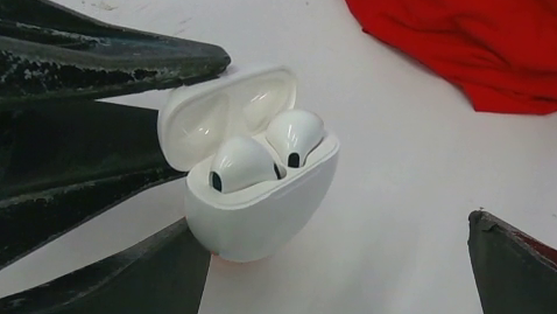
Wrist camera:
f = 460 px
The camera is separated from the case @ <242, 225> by 11 cm.
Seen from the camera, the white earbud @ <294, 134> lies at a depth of 12 cm.
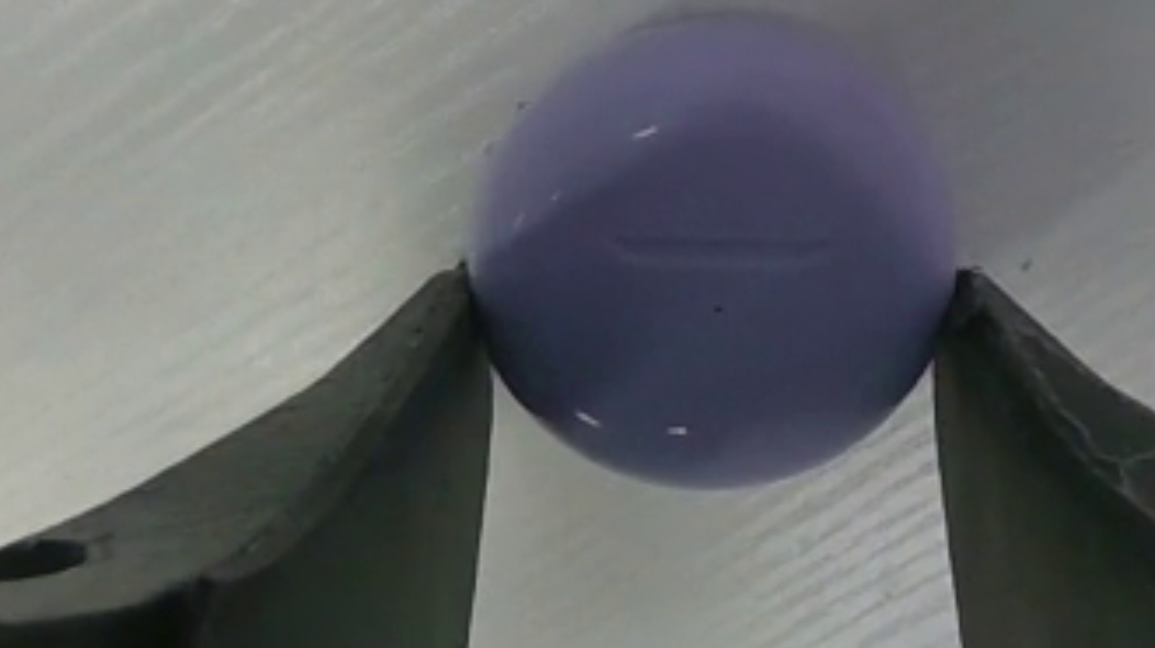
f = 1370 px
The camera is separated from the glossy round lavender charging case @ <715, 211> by 13 cm.
